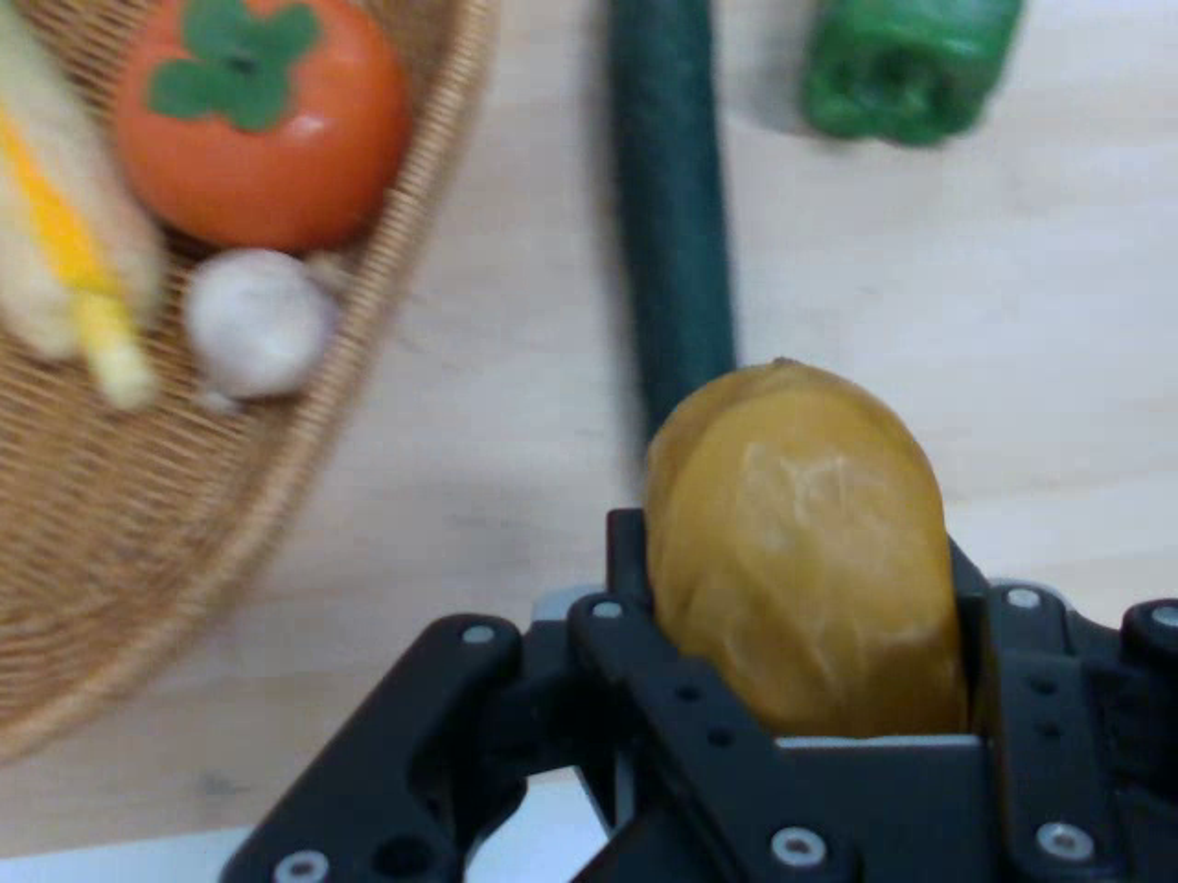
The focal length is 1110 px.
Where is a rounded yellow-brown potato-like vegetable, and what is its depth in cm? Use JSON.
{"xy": [801, 541], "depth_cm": 15.1}
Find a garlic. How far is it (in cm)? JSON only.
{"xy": [258, 321], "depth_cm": 33.3}
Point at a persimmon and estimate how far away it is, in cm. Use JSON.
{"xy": [258, 120], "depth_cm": 33.1}
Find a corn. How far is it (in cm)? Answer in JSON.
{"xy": [65, 230], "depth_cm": 34.5}
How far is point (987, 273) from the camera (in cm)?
38.1
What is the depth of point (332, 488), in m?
0.37
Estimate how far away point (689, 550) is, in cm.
15.6
